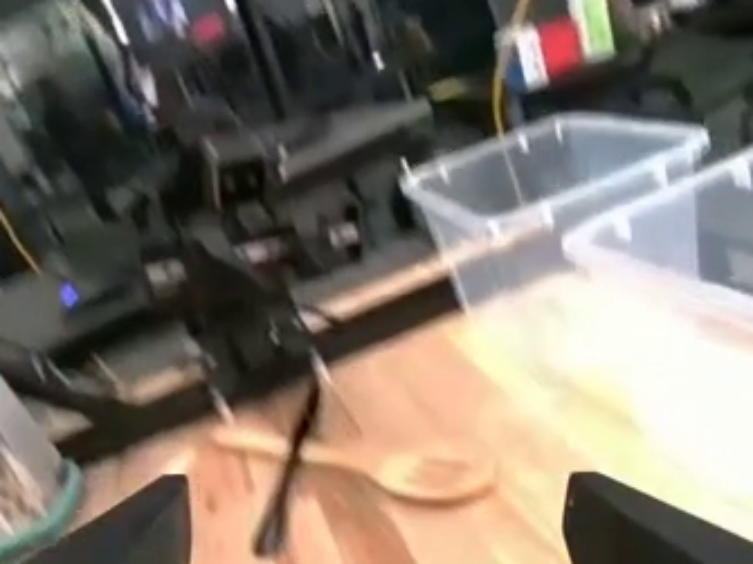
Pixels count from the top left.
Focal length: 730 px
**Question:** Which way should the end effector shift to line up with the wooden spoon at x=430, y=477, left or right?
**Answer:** right

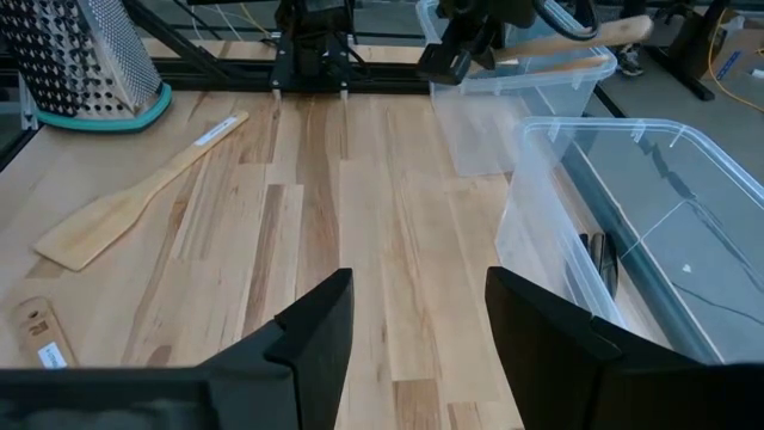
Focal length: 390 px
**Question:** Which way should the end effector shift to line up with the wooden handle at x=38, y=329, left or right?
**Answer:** left

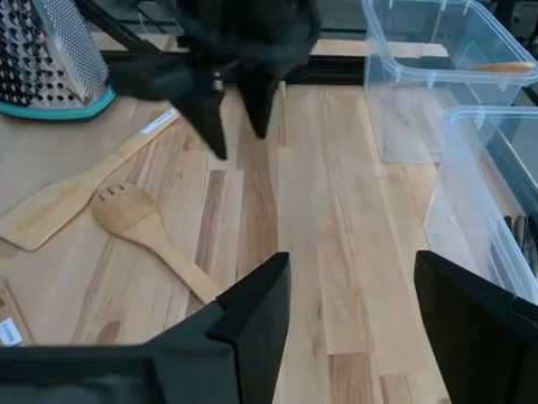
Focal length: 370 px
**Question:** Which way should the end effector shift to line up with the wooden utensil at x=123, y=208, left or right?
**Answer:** left

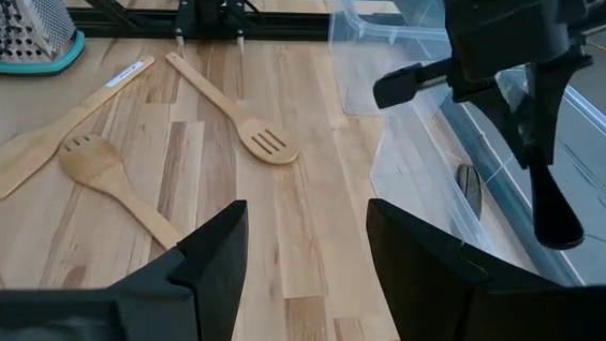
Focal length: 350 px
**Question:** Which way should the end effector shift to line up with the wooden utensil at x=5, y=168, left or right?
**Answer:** left

